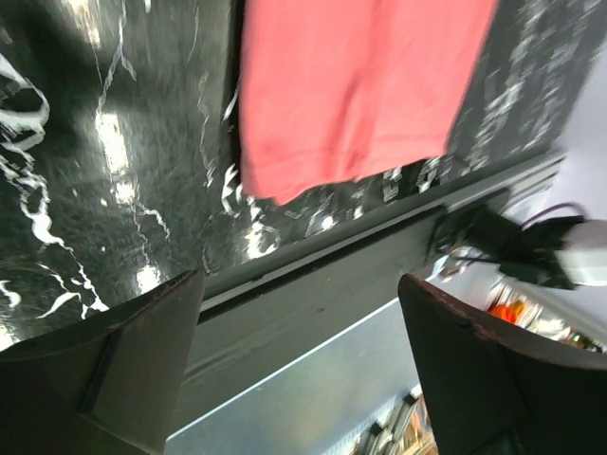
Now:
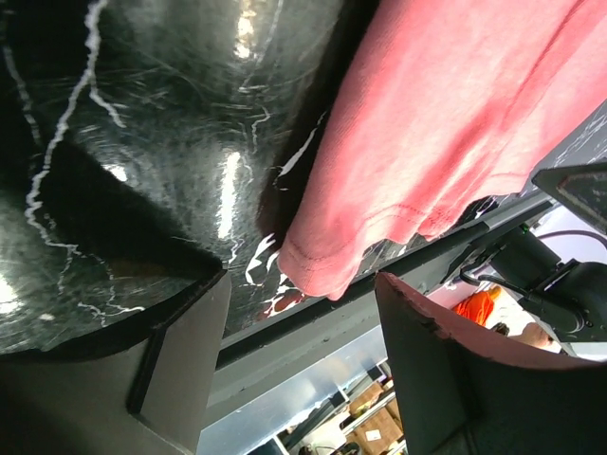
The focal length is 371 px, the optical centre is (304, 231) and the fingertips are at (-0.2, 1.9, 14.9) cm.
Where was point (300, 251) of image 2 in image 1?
[249, 166]
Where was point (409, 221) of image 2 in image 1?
[332, 161]
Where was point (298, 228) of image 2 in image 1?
[244, 152]
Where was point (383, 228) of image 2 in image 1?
[316, 169]
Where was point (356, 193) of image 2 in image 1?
[276, 129]
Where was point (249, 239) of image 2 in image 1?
[217, 167]
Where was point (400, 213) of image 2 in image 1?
[324, 156]
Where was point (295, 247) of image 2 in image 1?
[246, 165]
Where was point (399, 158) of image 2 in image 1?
[300, 107]
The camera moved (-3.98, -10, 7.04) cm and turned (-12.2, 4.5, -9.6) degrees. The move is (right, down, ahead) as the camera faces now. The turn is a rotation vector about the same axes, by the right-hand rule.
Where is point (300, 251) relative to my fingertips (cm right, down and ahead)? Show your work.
Match in image 1: (249, 166)
Lens distortion: small
With the camera's turn undone = (249, 166) rotated by (12.2, -4.5, 9.6) degrees = (234, 67)
Shift in y = 67 − 251 = -184 px
Pixels from centre = 67 − 231 = -164 px
Depth = (focal length × move down − pixels from centre × move ahead) ÷ shift = (371 × (-10) − (-164) × 7.04) ÷ (-184) = (-3710 − (-1154.56)) ÷ (-184) = -2555.44 ÷ (-184) = 13.9 cm
Right of the camera = (x − centre x) × depth ÷ focal length = (300 − 304) × 13.9 ÷ 371 = -0.1 cm
Down from the camera = (y − centre y) × depth ÷ focal length = (251 − 231) × 13.9 ÷ 371 = 0.7 cm
Offset = (right, down, depth) − fingertips = (-0.1, 0.7, 13.9) − (-0.2, 1.9, 14.9) = (0.1, -1.2, -1.0) cm
Between the fingers? maybe
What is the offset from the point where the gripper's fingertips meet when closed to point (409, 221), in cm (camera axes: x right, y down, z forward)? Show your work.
Match in image 1: (332, 161)
Lens distortion: small
With the camera's turn undone = (332, 161) rotated by (12.2, -4.5, 9.6) degrees = (323, 79)
Shift in y = 79 − 221 = -142 px
Pixels from centre = 79 − 231 = -152 px
Depth = (focal length × move down − pixels from centre × move ahead) ÷ shift = (371 × (-10) − (-152) × 7.04) ÷ (-142) = (-3710 − (-1070.08)) ÷ (-142) = -2639.92 ÷ (-142) = 18.6 cm
Right of the camera = (x − centre x) × depth ÷ focal length = (409 − 304) × 18.6 ÷ 371 = 5.3 cm
Down from the camera = (y − centre y) × depth ÷ focal length = (221 − 231) × 18.6 ÷ 371 = -0.5 cm
Offset = (right, down, depth) − fingertips = (5.3, -0.5, 18.6) − (-0.2, 1.9, 14.9) = (5.5, -2.4, 3.7) cm
Between the fingers? no
